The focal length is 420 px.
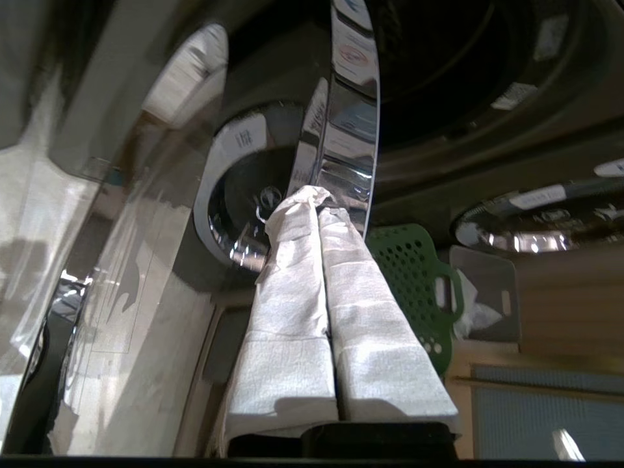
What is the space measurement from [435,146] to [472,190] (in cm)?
19.5

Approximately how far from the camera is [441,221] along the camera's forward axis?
44.63 inches

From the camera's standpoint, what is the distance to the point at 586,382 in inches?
40.20

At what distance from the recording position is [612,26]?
0.52 m

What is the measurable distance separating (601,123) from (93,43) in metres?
0.74

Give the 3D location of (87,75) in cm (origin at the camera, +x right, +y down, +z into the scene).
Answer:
(-30.1, -21.2, 54.1)

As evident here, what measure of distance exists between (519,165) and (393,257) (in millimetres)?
481

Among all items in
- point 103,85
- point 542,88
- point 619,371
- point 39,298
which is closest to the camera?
point 103,85

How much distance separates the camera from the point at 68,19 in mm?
507

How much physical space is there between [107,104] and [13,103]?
0.572 ft

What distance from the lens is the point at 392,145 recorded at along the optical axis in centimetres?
81.8

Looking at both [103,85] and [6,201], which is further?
[6,201]

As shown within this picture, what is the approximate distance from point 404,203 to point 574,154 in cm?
37.6

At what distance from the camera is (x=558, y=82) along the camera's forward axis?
62.2 centimetres

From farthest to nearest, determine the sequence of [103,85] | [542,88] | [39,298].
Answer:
[39,298] > [542,88] > [103,85]

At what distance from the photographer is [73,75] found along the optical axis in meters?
0.58

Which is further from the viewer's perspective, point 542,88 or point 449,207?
point 449,207

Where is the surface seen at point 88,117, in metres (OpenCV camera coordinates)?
(-0.352, -0.183, 0.636)

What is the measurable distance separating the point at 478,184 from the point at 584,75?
13.56 inches

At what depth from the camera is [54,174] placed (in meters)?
0.88

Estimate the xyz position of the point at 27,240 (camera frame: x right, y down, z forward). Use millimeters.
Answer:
(-592, 12, 826)

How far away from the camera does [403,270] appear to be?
1.23 metres

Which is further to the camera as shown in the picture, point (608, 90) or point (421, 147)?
point (421, 147)
